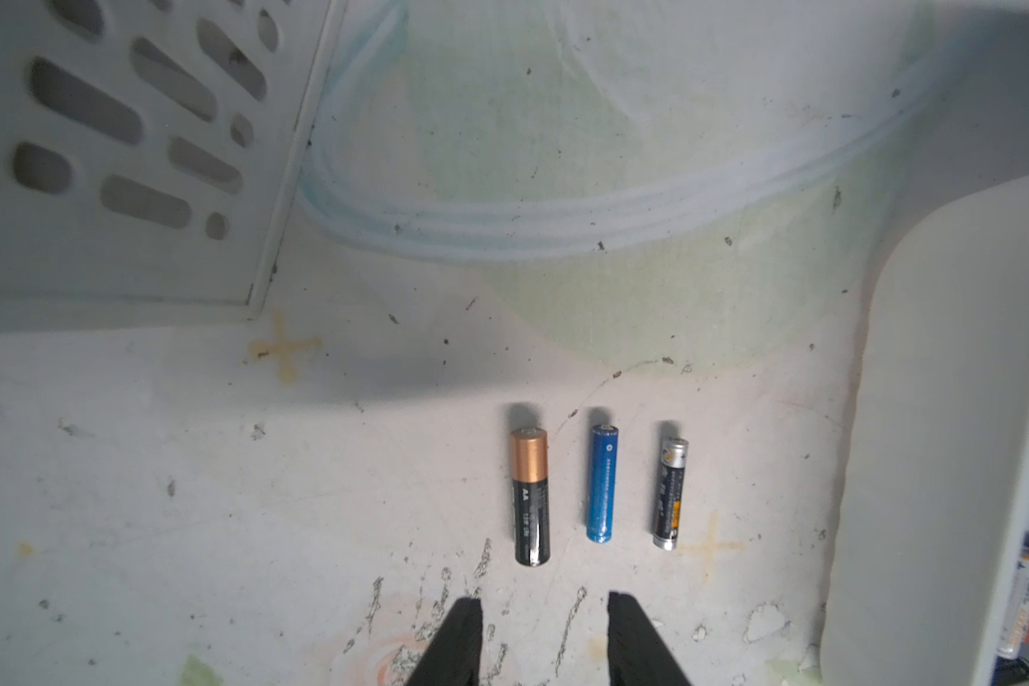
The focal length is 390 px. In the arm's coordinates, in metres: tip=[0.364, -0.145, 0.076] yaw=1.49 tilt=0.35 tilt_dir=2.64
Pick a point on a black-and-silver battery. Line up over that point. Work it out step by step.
Black-and-silver battery: at (676, 447)
Where the gripper would land: (525, 494)
Offset right in the image ≈ 0.060 m
Offset up in the image ≈ 0.013 m
Image right, in the arm's axes = (cos(yaw), sin(yaw)) = (cos(1.49), sin(1.49)) = (0.081, 0.997)
Image up, in the arm's axes = (-sin(yaw), cos(yaw)) = (-0.997, 0.081)
Move = offset right × image right + offset up × image up = 0.060 × (0.081, 0.997) + 0.013 × (-0.997, 0.081) = (-0.008, 0.061) m
Goal = tip + move = (0.364, -0.145) + (-0.008, 0.061) = (0.356, -0.084) m
Length of the move = √((-0.008)² + 0.061²) = 0.062 m
Lined up to begin with (within 0.02 m)? 0.062 ≥ 0.02, so no
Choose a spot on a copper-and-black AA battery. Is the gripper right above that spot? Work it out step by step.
Copper-and-black AA battery: at (530, 439)
Where the gripper would land: (525, 494)
Offset right in the image ≈ 0.002 m
Offset up in the image ≈ 0.020 m
Image right, in the arm's axes = (cos(yaw), sin(yaw)) = (cos(1.49), sin(1.49)) = (0.081, 0.997)
Image up, in the arm's axes = (-sin(yaw), cos(yaw)) = (-0.997, 0.081)
Move = offset right × image right + offset up × image up = 0.002 × (0.081, 0.997) + 0.020 × (-0.997, 0.081) = (-0.020, 0.004) m
Goal = tip + move = (0.364, -0.145) + (-0.020, 0.004) = (0.344, -0.141) m
Length of the move = √((-0.020)² + 0.004²) = 0.02040 m
Lined up (within 0.02 m)? 0.02040 ≥ 0.02, so no
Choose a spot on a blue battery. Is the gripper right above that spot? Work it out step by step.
Blue battery: at (605, 434)
Where the gripper would land: (525, 494)
Offset right in the image ≈ 0.032 m
Offset up in the image ≈ 0.020 m
Image right, in the arm's axes = (cos(yaw), sin(yaw)) = (cos(1.49), sin(1.49)) = (0.081, 0.997)
Image up, in the arm's axes = (-sin(yaw), cos(yaw)) = (-0.997, 0.081)
Move = offset right × image right + offset up × image up = 0.032 × (0.081, 0.997) + 0.020 × (-0.997, 0.081) = (-0.017, 0.034) m
Goal = tip + move = (0.364, -0.145) + (-0.017, 0.034) = (0.347, -0.111) m
Length of the move = √((-0.017)² + 0.034²) = 0.038 m
Lined up (within 0.02 m)? 0.038 ≥ 0.02, so no
